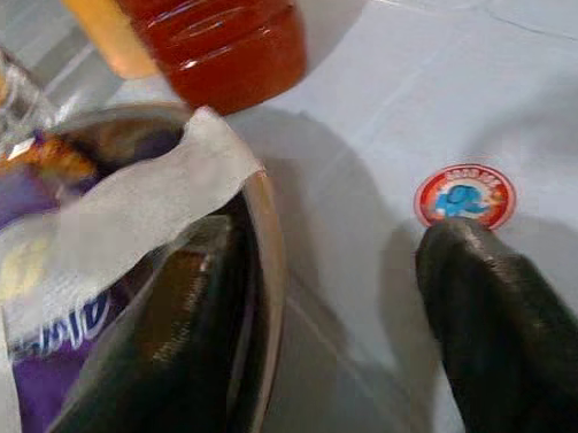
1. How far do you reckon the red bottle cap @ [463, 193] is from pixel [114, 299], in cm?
roughly 8.9cm
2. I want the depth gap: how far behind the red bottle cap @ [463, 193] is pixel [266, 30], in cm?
roughly 4.3cm
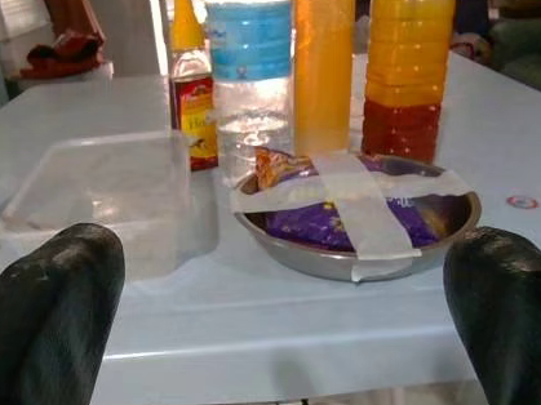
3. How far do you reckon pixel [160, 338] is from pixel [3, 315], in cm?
roughly 22.5cm
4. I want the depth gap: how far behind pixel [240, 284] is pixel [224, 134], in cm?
roughly 10.8cm
